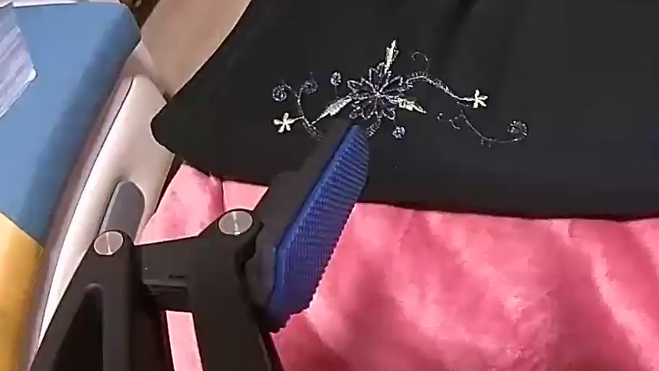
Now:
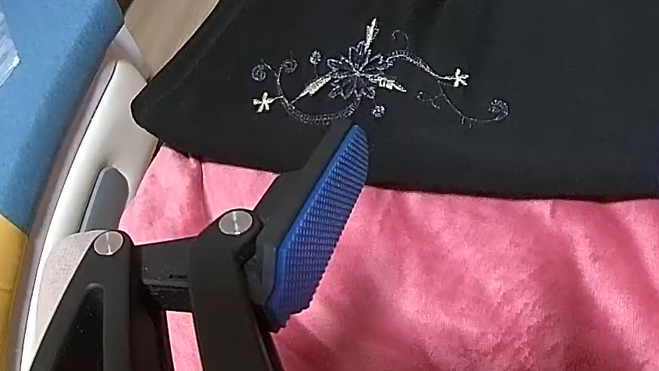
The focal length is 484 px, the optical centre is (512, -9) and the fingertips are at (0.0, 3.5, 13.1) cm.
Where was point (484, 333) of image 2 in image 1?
[503, 349]
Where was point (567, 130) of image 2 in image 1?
[585, 150]
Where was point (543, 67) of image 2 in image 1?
[562, 88]
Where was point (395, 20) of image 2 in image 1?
[415, 42]
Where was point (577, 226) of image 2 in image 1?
[595, 244]
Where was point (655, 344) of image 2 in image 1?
out of view
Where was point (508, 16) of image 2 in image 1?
[526, 38]
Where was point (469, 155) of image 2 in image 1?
[487, 175]
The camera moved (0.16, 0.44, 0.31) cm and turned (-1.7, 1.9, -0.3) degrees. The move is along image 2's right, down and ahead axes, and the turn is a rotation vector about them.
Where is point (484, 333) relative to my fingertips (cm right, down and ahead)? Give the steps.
In image 1: (503, 349)
Lens distortion: too large to triangulate
Depth by eye ~ 18.0 cm
Right of the camera ~ -1.3 cm
Down from the camera ~ 15.6 cm
Offset = (right, down, depth) - fingertips = (-1.3, 15.6, 18.0) - (0.0, 3.5, 13.1) = (-1.3, 12.1, 4.9) cm
Between the fingers? no
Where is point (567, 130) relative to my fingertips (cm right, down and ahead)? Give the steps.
In image 1: (585, 150)
Lens distortion: small
Corrected for the turn = (585, 150) rotated by (1.7, -1.9, 0.3) degrees = (567, 134)
Shift in y = 134 - 130 = 4 px, too small to triangulate
Depth by eye ~ 25.6 cm
Right of the camera ~ 3.0 cm
Down from the camera ~ 7.6 cm
Offset = (right, down, depth) - fingertips = (3.0, 7.6, 25.6) - (0.0, 3.5, 13.1) = (3.0, 4.1, 12.5) cm
Between the fingers? no
